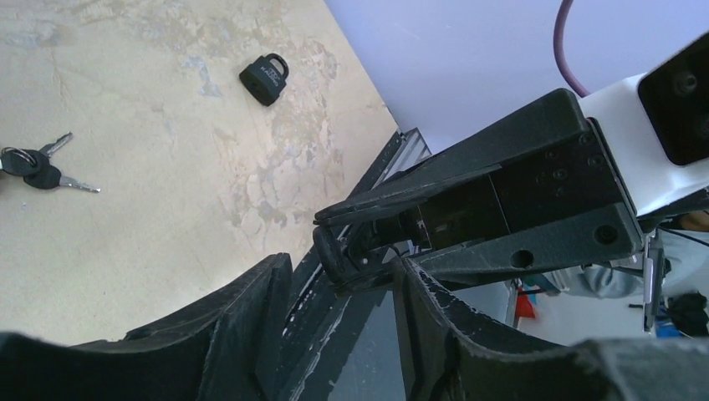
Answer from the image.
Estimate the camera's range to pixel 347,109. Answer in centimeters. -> Roughly 66.2 cm.
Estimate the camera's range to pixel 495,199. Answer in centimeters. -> Roughly 18.1 cm.
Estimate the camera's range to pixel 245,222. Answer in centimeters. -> Roughly 44.9 cm.
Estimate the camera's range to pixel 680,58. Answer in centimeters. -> Roughly 13.5 cm.
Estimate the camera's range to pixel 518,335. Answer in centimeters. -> Roughly 6.9 cm.
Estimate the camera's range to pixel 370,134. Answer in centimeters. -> Roughly 70.1 cm.
